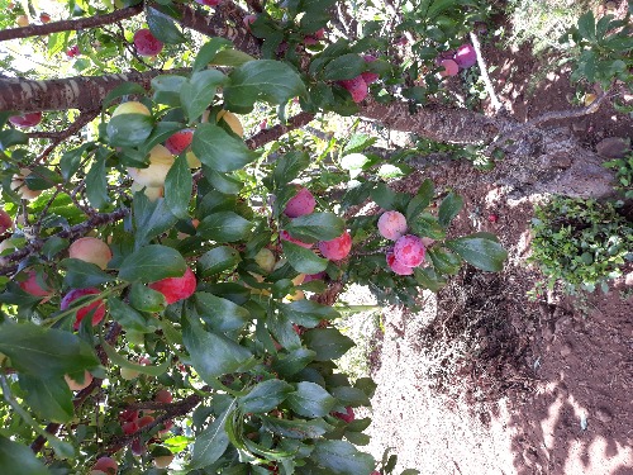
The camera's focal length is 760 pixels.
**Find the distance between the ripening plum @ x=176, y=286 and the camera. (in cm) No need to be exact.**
71 centimetres

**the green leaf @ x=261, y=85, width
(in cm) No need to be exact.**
3 centimetres

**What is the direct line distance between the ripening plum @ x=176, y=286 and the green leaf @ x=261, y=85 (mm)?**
203 millimetres

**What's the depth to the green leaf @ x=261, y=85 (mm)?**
646 millimetres

